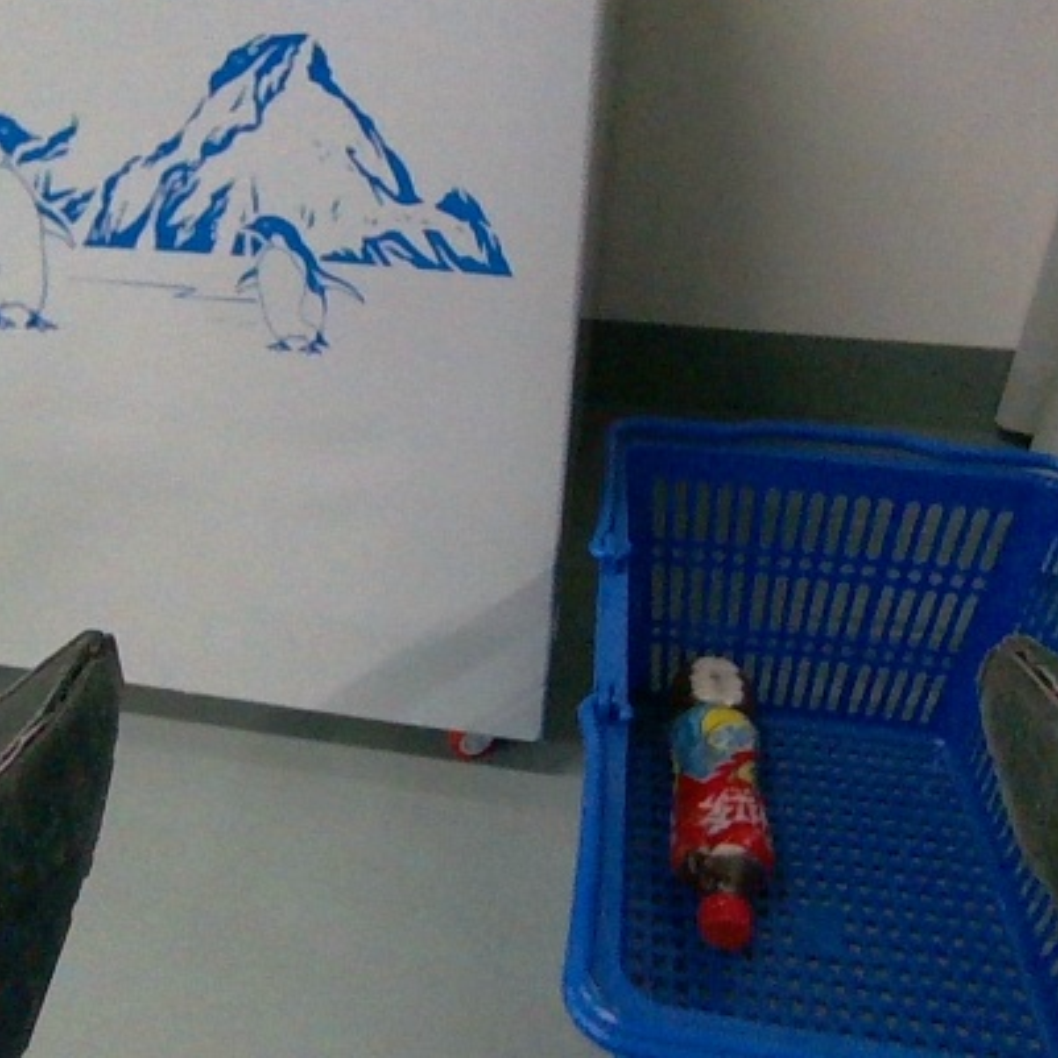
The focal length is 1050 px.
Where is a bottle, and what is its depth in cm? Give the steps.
Position in the image: (724, 845)
Opposite edges: (722, 658), (722, 948)
Size in pixels = 948 - 658 = 290 px
Real size ~ 20.5 cm
Distance = focal length * real size / size in pixels = 1050 * 20.5 / 290 = 74.2 cm
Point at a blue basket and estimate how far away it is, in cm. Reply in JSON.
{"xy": [853, 563], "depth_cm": 77.5}
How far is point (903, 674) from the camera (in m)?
0.808
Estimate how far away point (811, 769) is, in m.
0.796
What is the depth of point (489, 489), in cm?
68.7
